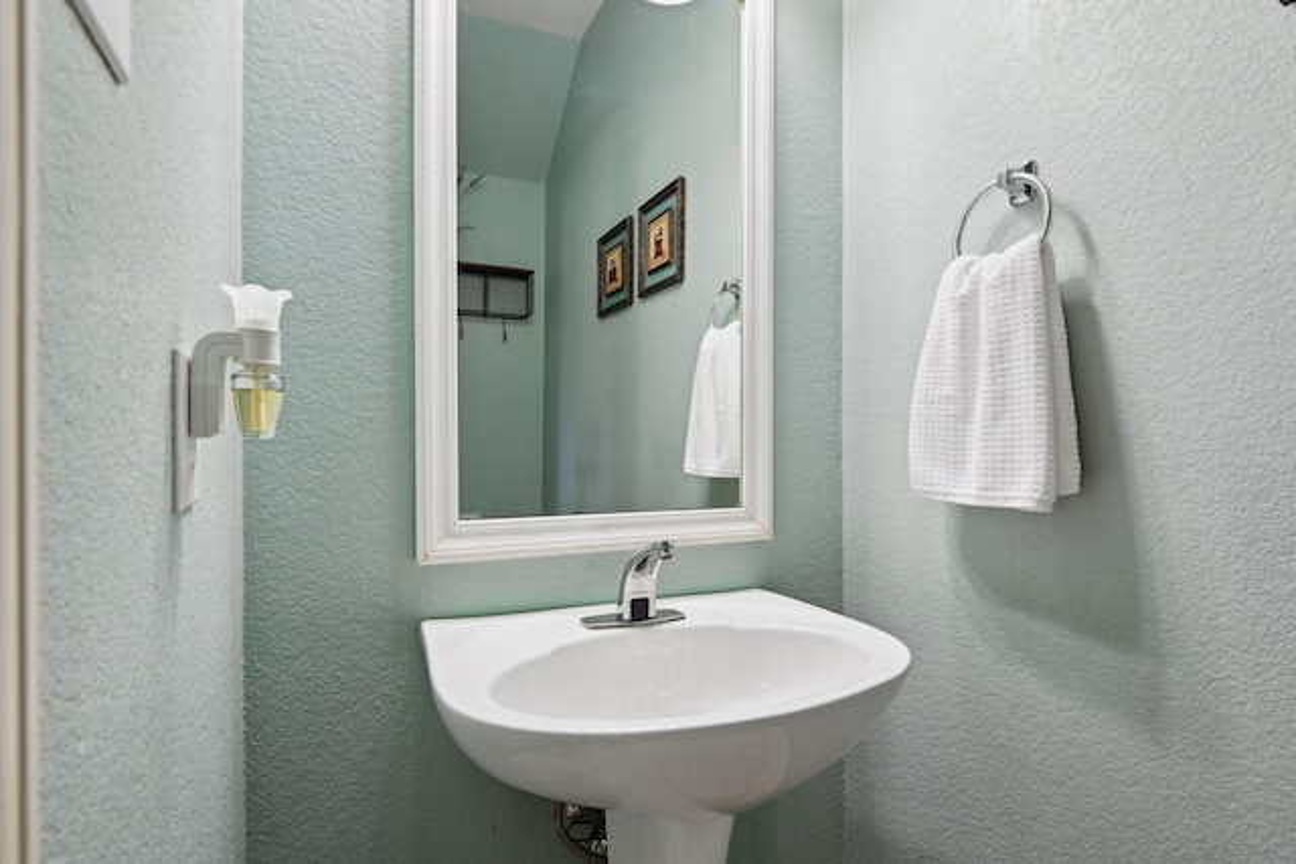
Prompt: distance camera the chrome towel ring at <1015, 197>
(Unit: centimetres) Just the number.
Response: 106.3

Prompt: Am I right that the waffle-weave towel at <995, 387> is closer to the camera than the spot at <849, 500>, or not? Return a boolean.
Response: true

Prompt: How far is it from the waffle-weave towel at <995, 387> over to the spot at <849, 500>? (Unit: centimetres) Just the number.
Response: 38.7

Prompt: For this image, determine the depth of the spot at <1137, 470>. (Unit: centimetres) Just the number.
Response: 93.2

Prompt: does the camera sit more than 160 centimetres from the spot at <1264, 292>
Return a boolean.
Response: false

